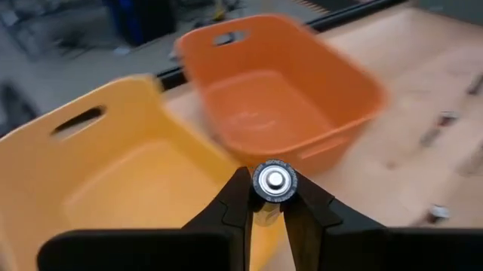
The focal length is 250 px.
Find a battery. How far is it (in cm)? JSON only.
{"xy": [274, 178], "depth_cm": 7.5}
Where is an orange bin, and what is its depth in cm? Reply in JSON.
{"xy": [292, 101], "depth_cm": 31.2}
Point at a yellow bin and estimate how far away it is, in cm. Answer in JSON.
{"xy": [108, 166], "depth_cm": 25.1}
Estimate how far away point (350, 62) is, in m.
0.232
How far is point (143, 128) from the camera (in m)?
0.262
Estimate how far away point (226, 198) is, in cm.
7.5
